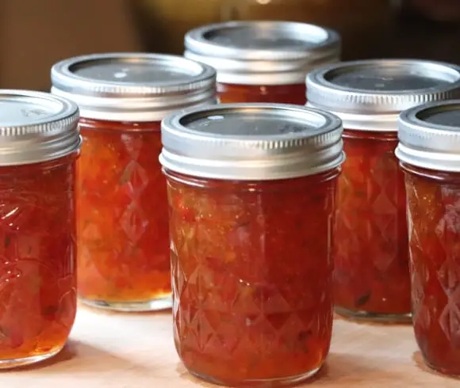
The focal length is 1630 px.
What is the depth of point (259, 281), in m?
0.65
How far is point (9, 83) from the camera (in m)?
0.89
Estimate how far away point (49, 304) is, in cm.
67.6
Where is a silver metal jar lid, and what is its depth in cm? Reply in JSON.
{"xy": [251, 142], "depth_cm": 63.1}
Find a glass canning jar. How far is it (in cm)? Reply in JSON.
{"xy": [125, 169], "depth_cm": 72.3}
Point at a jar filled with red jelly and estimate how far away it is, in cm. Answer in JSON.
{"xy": [253, 239], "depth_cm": 64.0}
